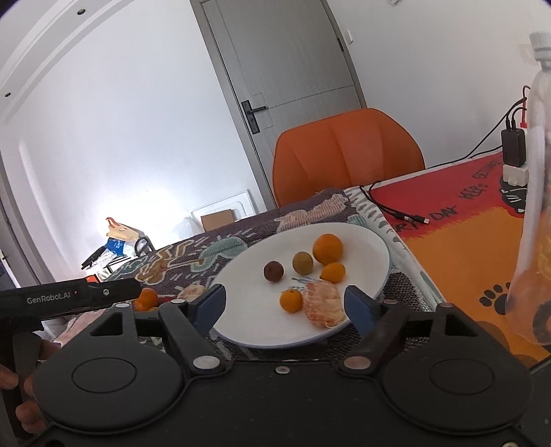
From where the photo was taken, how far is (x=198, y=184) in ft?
5.748

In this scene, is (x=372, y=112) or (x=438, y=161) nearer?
(x=372, y=112)

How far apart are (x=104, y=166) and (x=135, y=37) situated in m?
1.063

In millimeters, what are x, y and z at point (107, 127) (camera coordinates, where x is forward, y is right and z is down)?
(1535, -1370, -788)

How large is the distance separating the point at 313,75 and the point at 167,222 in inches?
59.58

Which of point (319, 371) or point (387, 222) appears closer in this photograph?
point (319, 371)

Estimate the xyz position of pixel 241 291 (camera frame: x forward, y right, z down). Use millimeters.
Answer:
(303, -52, 77)

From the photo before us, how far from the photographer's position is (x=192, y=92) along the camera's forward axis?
1498 millimetres

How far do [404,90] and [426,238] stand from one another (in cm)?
103.7

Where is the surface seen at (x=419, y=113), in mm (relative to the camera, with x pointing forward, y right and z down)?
(962, 616, -520)

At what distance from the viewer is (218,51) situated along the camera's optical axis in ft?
4.549

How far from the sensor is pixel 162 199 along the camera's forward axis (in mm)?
1784

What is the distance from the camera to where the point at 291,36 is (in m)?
1.367

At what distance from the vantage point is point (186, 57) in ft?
4.564

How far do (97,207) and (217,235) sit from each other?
1.909 meters

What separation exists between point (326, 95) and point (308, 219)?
1.413 metres

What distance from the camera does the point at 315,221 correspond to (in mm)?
439

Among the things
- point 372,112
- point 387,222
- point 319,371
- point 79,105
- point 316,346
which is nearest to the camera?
point 319,371

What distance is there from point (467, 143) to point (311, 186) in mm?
610

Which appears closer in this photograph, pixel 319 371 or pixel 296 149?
pixel 319 371

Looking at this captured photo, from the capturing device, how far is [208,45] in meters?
1.360

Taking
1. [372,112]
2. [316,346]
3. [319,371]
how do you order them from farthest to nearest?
[372,112]
[316,346]
[319,371]

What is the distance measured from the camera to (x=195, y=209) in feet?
5.960
